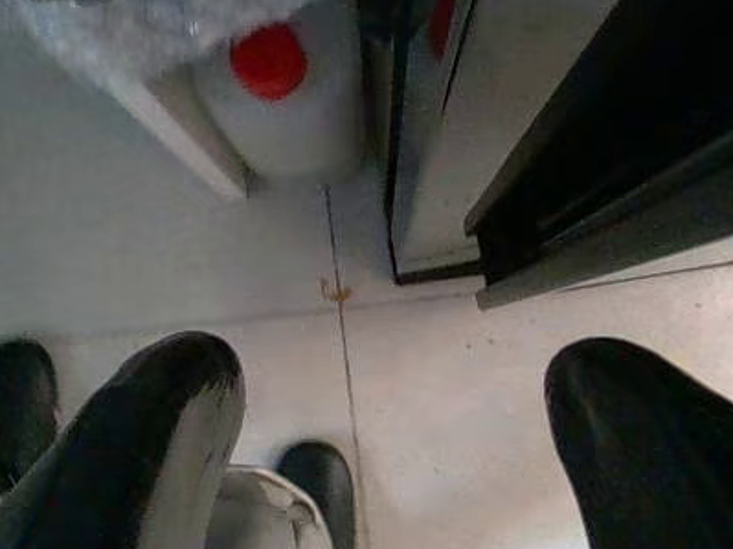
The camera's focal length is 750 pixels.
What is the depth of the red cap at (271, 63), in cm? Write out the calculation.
Physical span ~ 4.1 cm
Edge pixels: (236, 81), (304, 48)
Span in the image = sqrt((304 - 236)**2 + (81 - 48)**2) = 76 px
Depth = focal length * physical span / span in the image = 750 * 4.1 / 76 = 40.5 cm
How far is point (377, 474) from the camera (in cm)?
62.2
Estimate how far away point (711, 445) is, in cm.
7.2
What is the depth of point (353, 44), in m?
0.415
